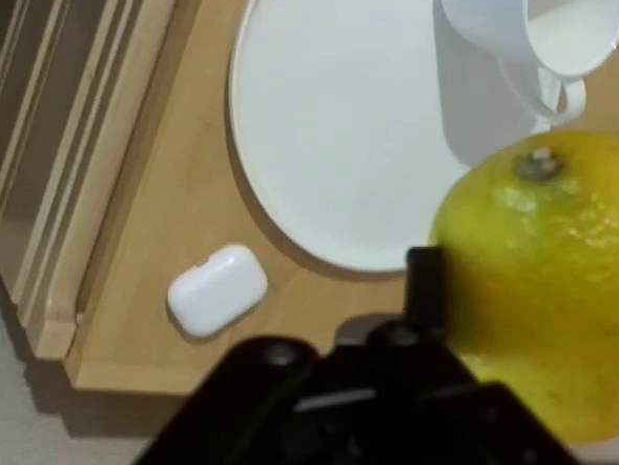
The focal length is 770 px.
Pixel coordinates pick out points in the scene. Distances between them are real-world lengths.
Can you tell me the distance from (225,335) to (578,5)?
1.058ft

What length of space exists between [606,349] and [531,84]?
0.463 m

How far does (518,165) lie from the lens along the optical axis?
0.150 metres

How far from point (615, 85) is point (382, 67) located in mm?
216

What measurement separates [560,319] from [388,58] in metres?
0.410

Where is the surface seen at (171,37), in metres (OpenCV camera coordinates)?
(-0.080, -0.117, 0.482)

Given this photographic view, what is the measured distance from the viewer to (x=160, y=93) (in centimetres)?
48.4

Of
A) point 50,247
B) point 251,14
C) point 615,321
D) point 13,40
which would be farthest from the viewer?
point 13,40

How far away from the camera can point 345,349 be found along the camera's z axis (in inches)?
5.05

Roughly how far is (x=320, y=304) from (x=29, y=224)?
21.0 cm

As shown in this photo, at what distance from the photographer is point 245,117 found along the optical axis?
494 millimetres

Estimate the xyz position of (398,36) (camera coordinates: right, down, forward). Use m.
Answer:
(0.061, -0.134, 0.523)

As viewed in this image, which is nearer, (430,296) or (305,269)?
(430,296)

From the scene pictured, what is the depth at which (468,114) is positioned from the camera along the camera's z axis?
564 mm

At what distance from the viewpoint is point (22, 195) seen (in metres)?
0.619

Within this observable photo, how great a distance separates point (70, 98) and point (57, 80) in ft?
0.155

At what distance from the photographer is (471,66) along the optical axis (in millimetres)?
553

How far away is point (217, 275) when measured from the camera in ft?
1.665

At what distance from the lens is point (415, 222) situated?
1.879ft

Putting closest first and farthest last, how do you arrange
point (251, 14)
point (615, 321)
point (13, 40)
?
point (615, 321) < point (251, 14) < point (13, 40)

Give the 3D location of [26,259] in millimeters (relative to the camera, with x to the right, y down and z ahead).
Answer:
(-190, 18, 579)

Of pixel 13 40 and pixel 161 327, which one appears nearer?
pixel 161 327

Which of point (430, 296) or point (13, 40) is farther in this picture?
point (13, 40)
